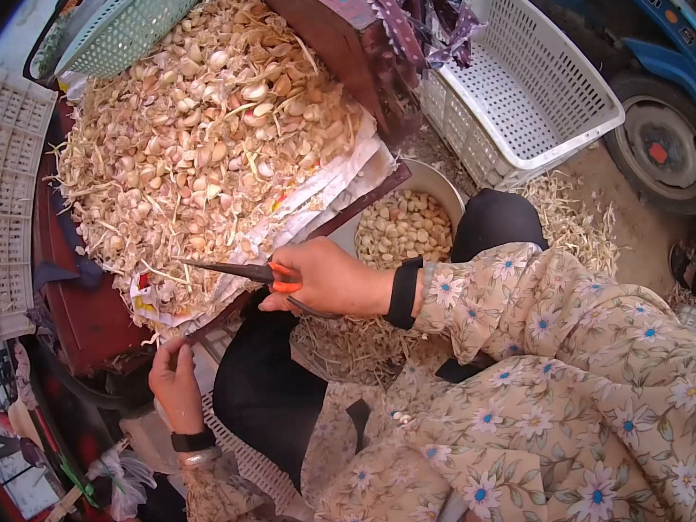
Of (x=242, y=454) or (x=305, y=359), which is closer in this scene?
(x=242, y=454)

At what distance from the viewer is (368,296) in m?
0.26

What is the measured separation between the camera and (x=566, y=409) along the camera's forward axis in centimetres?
12.6

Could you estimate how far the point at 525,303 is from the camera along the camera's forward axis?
217 mm

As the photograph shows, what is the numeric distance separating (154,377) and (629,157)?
1246 mm

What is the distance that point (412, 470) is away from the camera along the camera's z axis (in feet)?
0.56

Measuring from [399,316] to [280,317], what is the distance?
39.7 cm

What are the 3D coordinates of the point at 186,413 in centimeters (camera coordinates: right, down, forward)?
(-19.5, 17.6, 26.7)

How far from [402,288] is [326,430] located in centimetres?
26.3

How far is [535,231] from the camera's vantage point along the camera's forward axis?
0.896 ft

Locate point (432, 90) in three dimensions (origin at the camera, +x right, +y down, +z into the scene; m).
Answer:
(0.191, -0.409, 0.578)

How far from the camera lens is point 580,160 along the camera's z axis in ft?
2.12

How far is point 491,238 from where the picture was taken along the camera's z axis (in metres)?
0.27

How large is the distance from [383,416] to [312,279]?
19.0 centimetres

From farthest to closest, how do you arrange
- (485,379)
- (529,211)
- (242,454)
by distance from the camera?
(242,454) > (529,211) > (485,379)

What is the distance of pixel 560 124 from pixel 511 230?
2.201 feet

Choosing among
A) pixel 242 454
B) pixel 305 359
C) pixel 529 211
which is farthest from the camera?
pixel 305 359

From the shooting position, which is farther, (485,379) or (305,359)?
(305,359)

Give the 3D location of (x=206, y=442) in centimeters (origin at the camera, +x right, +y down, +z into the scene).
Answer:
(-18.6, 22.6, 28.1)

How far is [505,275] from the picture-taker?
21.6cm

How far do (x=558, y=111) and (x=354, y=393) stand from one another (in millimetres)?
882

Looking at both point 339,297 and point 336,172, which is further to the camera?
point 336,172

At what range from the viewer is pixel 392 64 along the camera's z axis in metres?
0.19
